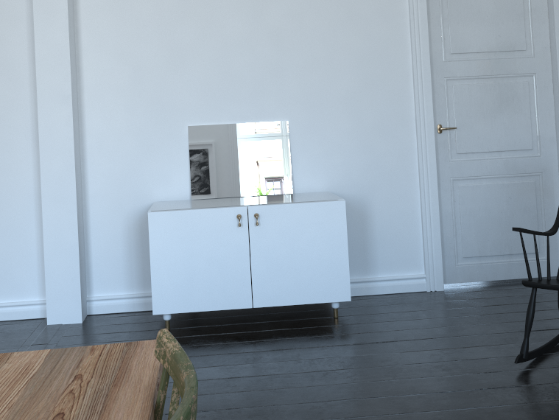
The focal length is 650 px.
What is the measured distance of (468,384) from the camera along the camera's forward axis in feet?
10.3

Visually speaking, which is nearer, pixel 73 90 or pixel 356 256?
pixel 73 90

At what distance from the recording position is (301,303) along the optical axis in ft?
13.4

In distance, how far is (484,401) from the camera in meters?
2.94

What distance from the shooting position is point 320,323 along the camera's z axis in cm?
410

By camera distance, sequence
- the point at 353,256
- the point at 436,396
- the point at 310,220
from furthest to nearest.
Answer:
1. the point at 353,256
2. the point at 310,220
3. the point at 436,396

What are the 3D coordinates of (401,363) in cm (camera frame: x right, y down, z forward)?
(60, 75, 340)

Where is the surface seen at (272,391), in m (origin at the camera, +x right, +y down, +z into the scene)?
(-0.03, 0.81, 3.12)

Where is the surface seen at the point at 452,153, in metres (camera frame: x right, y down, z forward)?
(1.24, -0.41, 4.71)

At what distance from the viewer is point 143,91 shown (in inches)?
171

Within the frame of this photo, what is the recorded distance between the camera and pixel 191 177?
4.42 meters

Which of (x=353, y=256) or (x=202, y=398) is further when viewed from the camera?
(x=353, y=256)

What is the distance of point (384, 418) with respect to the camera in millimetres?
2809

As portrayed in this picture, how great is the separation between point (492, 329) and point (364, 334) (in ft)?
2.35

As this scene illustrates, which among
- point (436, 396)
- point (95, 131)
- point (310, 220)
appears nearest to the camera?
point (436, 396)

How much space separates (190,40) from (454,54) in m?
1.90

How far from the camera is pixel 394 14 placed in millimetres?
4485

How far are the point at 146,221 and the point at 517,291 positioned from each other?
2.56m

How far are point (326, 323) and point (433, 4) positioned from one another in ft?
7.69

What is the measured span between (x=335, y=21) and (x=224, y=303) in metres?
2.05

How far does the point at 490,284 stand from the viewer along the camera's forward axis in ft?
15.9

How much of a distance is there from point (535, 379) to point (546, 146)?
7.14 ft

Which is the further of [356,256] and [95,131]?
[356,256]
